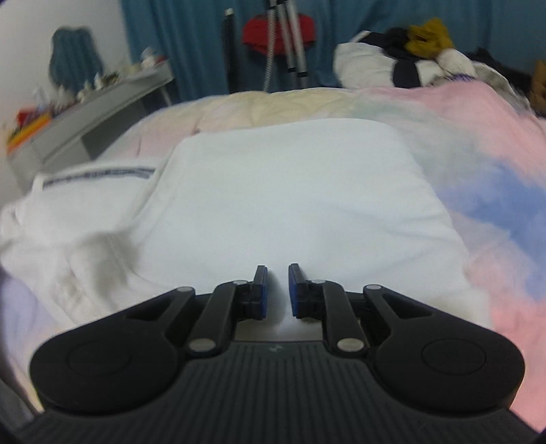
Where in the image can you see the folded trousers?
(290, 191)

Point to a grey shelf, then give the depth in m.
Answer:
[89, 113], 1.042 m

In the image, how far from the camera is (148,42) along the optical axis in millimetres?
1460

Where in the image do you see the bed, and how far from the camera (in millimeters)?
(478, 136), 288 millimeters

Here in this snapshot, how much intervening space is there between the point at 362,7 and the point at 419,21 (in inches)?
12.44

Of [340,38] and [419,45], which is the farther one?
[340,38]

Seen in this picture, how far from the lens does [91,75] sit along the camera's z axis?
1.279m

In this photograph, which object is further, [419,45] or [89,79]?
[89,79]

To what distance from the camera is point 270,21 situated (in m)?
1.034

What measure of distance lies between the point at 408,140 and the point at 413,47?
33.18 inches

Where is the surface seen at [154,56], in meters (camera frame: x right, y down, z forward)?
(-0.953, -1.238, 1.537)

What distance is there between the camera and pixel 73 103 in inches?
47.18

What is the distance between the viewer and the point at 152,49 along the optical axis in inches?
58.80

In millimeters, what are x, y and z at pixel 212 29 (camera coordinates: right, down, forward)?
(-427, -1236, 1327)

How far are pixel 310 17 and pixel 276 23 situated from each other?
0.699 feet

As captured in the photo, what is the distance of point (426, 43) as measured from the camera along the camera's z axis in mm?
734

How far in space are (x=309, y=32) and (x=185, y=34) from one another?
0.895 m

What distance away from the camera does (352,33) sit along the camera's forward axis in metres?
1.105

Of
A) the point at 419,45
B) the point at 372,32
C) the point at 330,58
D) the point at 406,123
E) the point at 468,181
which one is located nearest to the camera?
the point at 468,181

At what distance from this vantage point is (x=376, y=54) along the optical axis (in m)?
0.931
